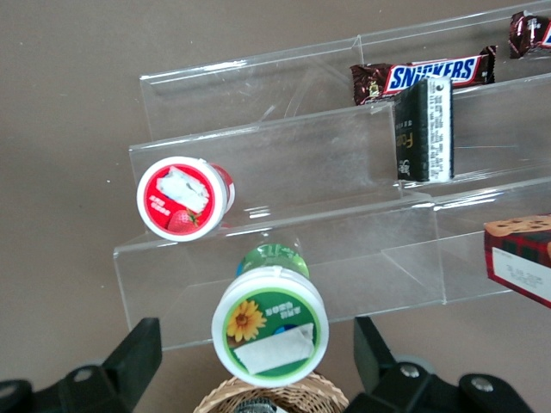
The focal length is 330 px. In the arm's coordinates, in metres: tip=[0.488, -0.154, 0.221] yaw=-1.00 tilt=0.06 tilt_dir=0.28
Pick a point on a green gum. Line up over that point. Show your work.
Green gum: pixel (269, 323)
Going straight down, the gripper lands at: (258, 320)
Gap right in the image ≈ 0.005 m
Gap up in the image ≈ -0.001 m
Image right, in the arm's axes = (cos(yaw), sin(yaw)) = (cos(-1.00), sin(-1.00)) = (0.540, -0.841)
Image up, in the arm's axes = (-sin(yaw), cos(yaw)) = (0.841, 0.540)
Move = gap right × image right + gap up × image up = 0.005 × (0.540, -0.841) + (-0.001) × (0.841, 0.540) = (0.002, -0.005) m
New position = tip + move = (0.488, -0.154) + (0.002, -0.005) = (0.490, -0.159) m
Length of the move = √(0.002² + (-0.005)²) = 0.005 m
Lined up before moving (within 0.02 m)? 0.005 < 0.02, so yes
